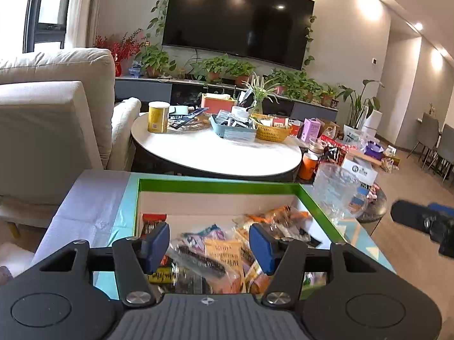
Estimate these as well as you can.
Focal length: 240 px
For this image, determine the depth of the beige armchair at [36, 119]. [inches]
16.1 inches.
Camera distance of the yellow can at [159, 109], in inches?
The camera is 35.9 inches from the yellow can at [159, 109].
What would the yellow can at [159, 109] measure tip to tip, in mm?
I'd guess 130 millimetres.
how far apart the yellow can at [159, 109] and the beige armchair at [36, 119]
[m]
Around 0.549 metres.
